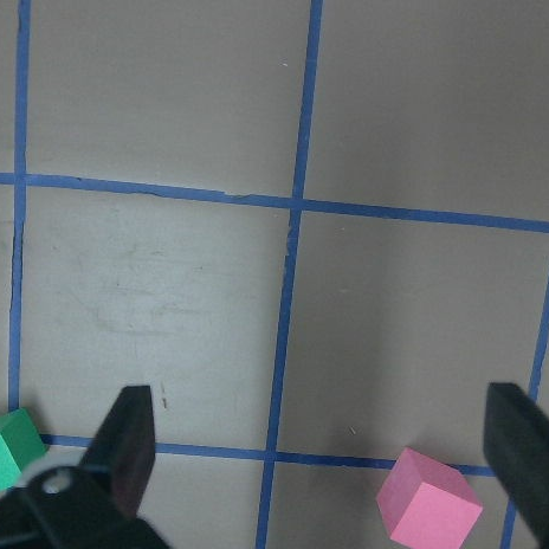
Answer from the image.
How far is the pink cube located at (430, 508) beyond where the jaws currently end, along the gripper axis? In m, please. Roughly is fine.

0.27 m.

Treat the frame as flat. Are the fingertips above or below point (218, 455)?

Above.

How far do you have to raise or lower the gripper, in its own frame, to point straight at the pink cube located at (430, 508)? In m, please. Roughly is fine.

Down by 0.23 m.

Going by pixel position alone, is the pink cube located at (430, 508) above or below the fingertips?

Below.

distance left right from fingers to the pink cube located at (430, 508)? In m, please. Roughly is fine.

Right by 0.11 m.

